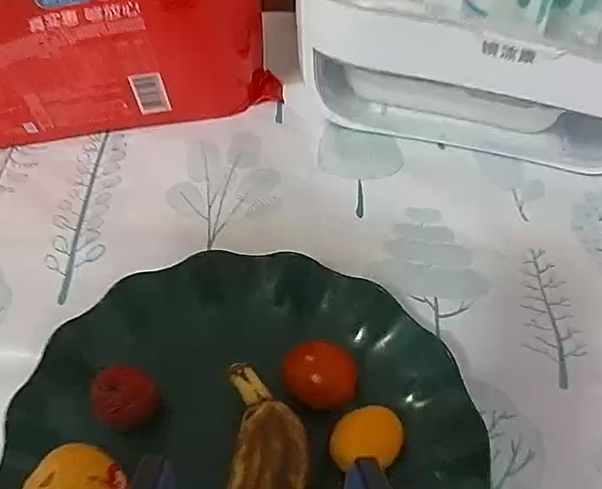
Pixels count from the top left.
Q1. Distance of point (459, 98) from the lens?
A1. 34.1cm

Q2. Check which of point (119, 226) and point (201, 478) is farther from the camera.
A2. point (119, 226)

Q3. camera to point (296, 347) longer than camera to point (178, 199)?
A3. no

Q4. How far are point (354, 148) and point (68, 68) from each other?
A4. 20.3cm

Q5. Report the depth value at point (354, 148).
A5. 37.0cm

